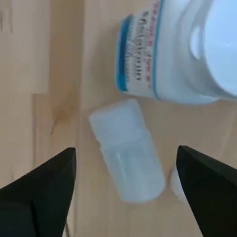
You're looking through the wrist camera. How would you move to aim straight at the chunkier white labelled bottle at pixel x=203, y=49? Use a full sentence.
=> You point straight at the chunkier white labelled bottle at pixel x=203, y=49 after moving 0.024 m right and 0.053 m up.
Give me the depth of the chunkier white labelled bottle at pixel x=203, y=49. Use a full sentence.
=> The z-distance from the camera to the chunkier white labelled bottle at pixel x=203, y=49 is 0.077 m.
